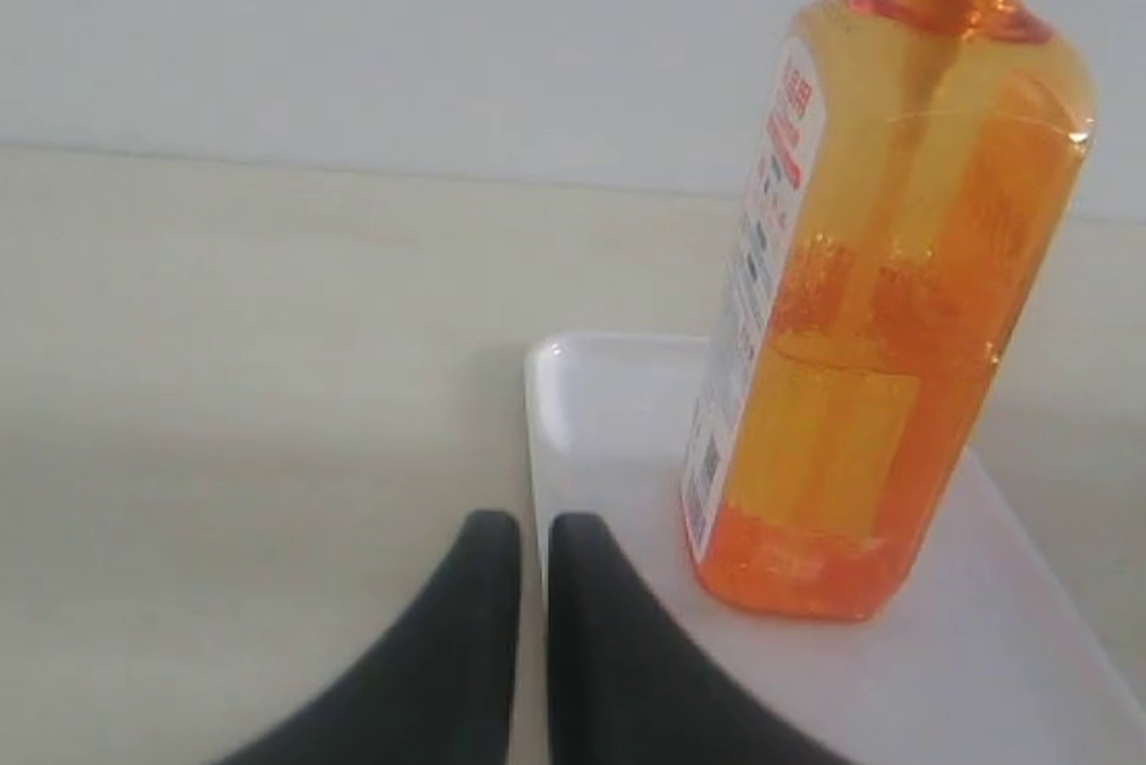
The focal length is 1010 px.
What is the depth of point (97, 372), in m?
0.47
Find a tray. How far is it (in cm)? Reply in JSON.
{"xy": [1017, 693], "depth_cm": 35.3}
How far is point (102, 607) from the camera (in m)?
0.35
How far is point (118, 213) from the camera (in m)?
0.61
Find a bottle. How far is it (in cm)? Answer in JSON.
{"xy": [883, 291], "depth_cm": 29.5}
